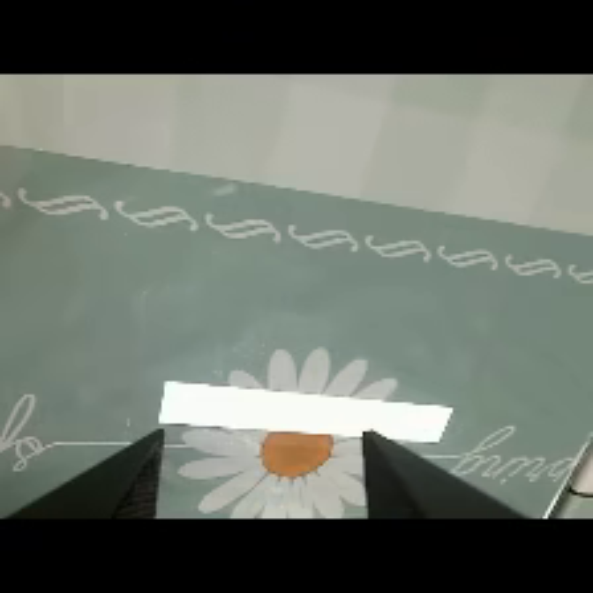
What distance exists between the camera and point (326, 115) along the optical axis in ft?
0.814

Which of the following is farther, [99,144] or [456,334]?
[456,334]

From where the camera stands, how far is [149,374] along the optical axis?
0.292 meters

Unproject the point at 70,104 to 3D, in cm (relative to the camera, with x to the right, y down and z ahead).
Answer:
(-7.0, -8.5, 22.7)

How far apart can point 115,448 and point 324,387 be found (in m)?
0.112

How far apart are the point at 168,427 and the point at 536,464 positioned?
0.231m

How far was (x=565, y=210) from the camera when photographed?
0.958ft

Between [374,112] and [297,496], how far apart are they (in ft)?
0.700

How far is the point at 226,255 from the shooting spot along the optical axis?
270mm

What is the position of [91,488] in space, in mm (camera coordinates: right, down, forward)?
(-40, 38, 145)

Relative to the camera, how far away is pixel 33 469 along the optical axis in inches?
11.95

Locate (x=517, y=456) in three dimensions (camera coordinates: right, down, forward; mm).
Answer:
(159, 77, 370)

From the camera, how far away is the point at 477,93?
25.6cm

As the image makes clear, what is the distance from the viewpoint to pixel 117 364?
0.937ft

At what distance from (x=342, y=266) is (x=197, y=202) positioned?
0.075 meters

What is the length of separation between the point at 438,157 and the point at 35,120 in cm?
16.7

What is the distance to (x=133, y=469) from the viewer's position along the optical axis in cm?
16.0

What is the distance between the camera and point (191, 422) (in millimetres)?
311

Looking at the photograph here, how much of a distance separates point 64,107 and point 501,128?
0.183m
